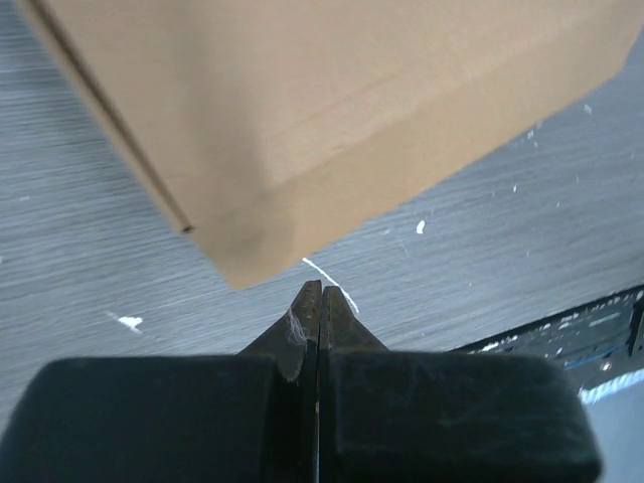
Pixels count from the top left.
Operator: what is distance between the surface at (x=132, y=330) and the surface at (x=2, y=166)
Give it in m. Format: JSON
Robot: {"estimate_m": 0.104}
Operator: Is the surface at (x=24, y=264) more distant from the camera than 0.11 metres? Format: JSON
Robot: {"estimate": true}
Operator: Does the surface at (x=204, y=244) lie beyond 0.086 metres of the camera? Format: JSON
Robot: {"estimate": true}
